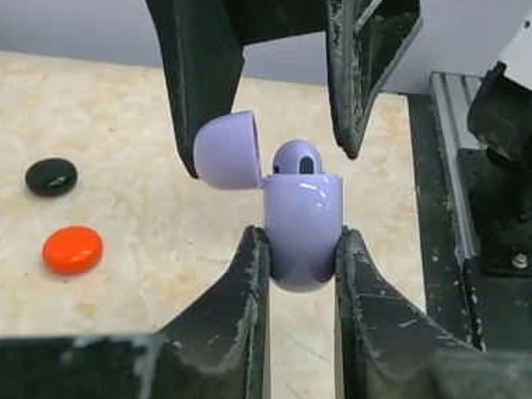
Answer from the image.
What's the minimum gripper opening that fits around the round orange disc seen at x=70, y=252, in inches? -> 1.9
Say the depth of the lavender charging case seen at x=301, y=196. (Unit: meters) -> 0.130
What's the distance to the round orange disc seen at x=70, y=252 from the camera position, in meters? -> 0.462
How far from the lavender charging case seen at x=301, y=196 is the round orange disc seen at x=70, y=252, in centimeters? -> 39.1
